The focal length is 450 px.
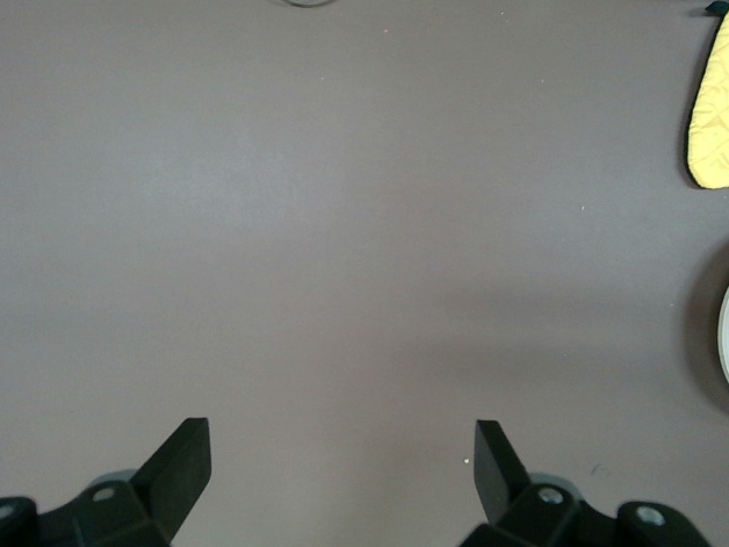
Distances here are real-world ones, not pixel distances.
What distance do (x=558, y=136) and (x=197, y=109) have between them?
19.39 inches

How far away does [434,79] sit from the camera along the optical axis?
0.60m

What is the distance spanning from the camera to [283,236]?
2.050ft

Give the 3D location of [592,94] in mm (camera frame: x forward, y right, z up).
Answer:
(601, 309, 242)

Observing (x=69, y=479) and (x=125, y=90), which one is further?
(x=69, y=479)

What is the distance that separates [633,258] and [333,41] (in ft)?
1.67

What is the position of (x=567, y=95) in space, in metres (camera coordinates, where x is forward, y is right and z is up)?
(0.602, 0.274, 0.240)

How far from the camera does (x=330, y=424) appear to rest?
2.122 feet

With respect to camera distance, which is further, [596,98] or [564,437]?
[564,437]

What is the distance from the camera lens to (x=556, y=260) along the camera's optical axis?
621mm

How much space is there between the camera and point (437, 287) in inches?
24.64

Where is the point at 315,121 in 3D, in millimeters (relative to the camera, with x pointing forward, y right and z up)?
(611, -67, 206)

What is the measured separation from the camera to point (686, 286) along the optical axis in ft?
2.04

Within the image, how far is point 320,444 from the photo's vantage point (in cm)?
65.0

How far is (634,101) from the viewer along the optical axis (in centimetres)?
60.1

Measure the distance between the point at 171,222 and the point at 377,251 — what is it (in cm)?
29.0

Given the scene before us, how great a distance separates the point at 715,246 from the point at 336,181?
0.54 m

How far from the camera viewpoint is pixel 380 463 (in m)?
0.65

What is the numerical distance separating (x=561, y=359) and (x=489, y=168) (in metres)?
0.29

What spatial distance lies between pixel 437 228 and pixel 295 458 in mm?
388
